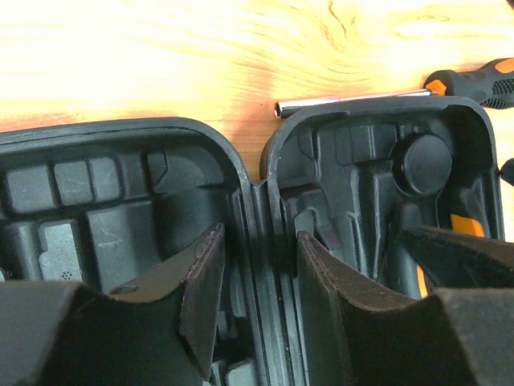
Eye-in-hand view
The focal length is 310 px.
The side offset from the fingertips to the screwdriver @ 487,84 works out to 134 millimeters to the right.
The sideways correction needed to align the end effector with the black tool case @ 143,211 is 52 millimeters to the left.
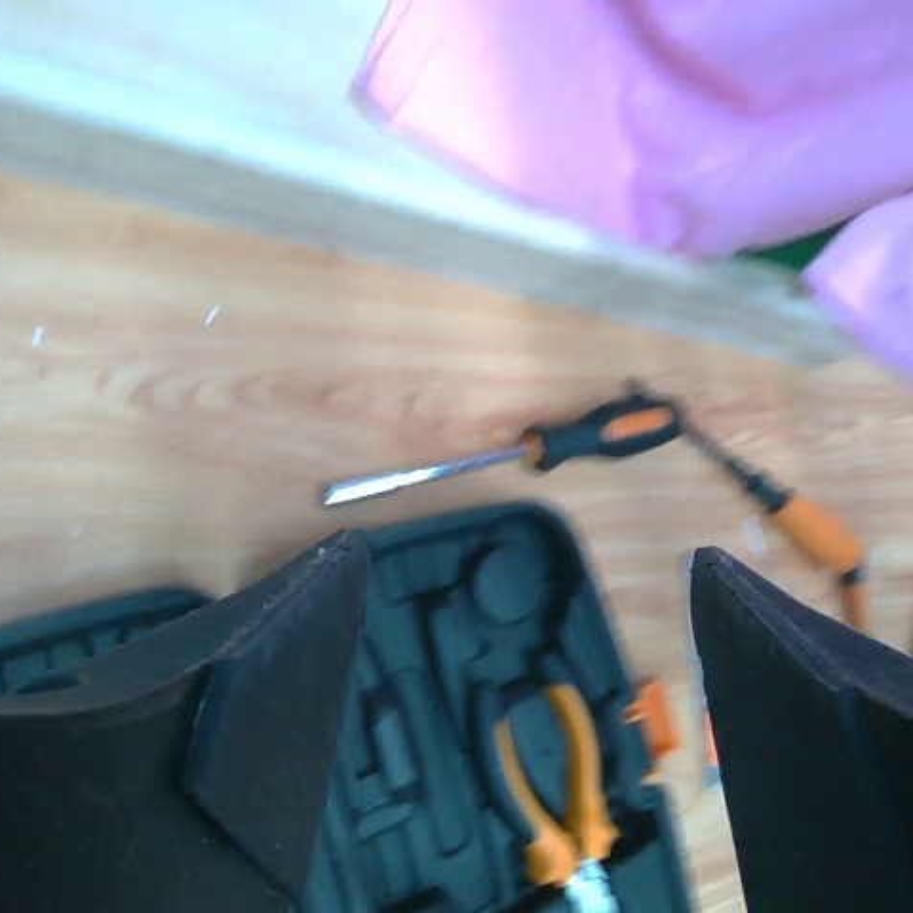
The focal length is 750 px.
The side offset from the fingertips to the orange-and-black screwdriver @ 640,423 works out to 53 millimeters to the right.
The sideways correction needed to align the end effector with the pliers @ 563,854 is 15 millimeters to the right.
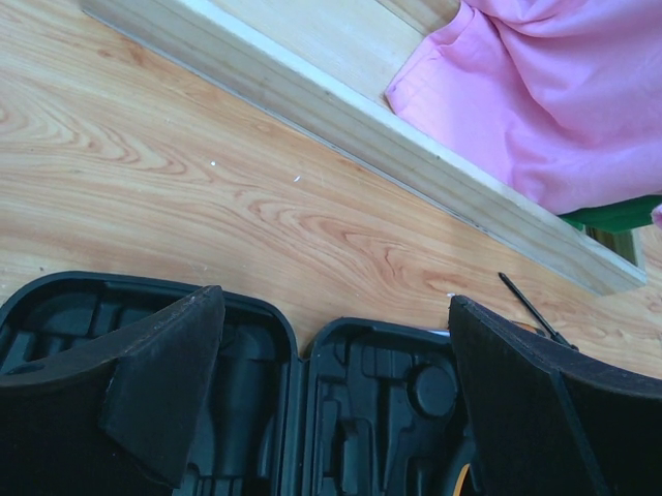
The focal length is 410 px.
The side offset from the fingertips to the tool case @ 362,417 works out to 17 millimeters to the right.
